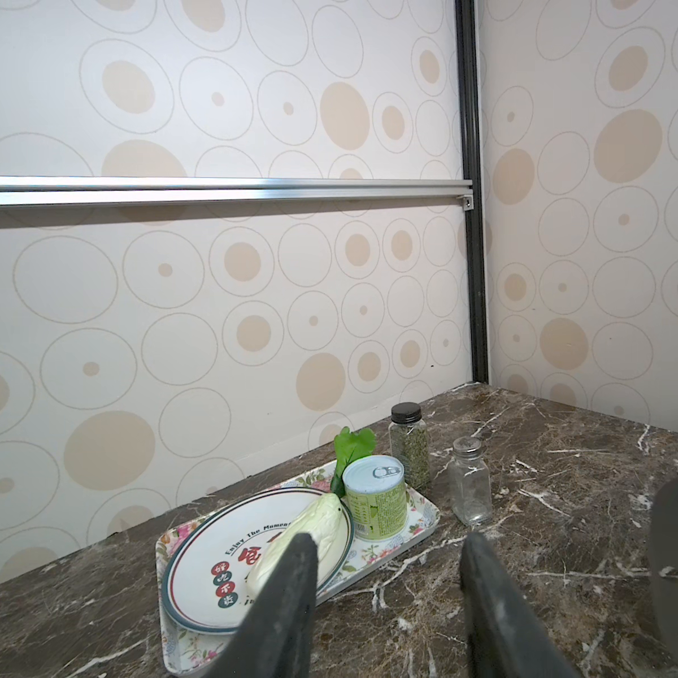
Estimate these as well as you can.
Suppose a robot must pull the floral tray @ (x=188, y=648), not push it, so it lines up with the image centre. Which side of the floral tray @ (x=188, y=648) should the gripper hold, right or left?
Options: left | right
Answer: right
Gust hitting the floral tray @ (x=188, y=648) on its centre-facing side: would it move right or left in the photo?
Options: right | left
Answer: left
